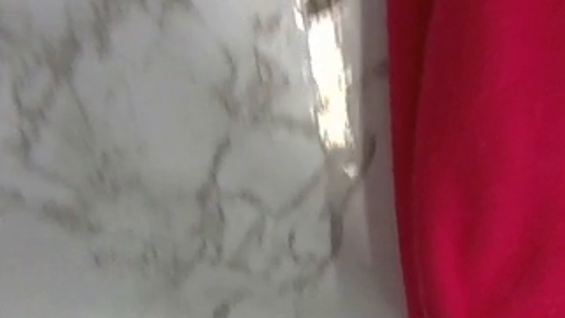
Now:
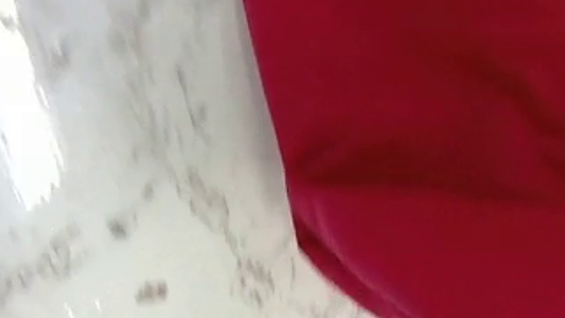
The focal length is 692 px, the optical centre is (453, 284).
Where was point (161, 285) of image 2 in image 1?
out of view
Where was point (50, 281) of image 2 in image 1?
out of view
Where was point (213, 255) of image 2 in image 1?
out of view
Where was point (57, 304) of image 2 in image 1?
out of view
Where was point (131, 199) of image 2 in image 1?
out of view
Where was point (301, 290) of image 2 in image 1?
out of view
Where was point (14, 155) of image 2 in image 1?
out of view
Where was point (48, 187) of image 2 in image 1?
out of view
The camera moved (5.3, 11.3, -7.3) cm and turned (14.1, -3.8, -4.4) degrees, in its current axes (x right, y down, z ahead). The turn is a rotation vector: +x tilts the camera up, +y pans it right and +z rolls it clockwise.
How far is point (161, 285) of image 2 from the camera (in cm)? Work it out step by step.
Match in image 1: out of view, so can't triangulate
Estimated depth ≈ 23.7 cm
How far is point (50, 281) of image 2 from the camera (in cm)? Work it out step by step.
Match in image 1: out of view, so can't triangulate
Estimated depth ≈ 22.3 cm
